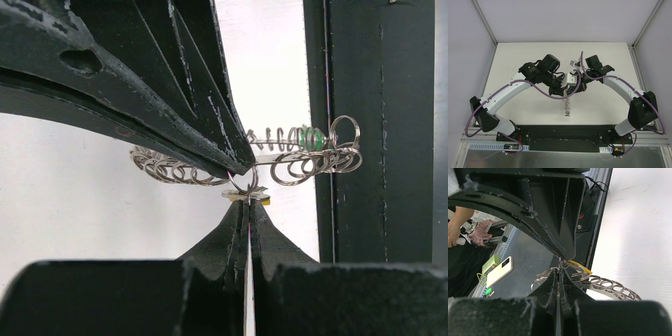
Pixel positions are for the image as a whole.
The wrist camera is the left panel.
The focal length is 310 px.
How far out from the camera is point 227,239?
9.4 centimetres

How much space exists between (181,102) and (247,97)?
10.14 inches

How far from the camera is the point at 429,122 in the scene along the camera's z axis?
0.355 metres

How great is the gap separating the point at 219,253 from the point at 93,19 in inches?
3.10

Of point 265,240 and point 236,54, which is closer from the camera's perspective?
point 265,240

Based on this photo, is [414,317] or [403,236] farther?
[403,236]

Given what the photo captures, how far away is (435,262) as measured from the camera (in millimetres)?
376

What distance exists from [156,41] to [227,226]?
0.069m

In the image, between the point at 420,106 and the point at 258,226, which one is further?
the point at 420,106

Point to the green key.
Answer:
(311, 137)

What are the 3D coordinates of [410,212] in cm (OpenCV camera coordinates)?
(23.9, 5.7, 36.8)

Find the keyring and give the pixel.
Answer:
[317,160]

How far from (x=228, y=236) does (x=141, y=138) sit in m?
0.048

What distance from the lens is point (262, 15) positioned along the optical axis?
0.348 m

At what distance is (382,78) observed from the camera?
35.1cm

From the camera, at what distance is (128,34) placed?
103mm

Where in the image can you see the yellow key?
(264, 200)

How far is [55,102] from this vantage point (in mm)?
93

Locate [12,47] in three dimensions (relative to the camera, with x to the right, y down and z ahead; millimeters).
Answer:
(-47, -27, 71)

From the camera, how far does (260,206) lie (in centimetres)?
13.4
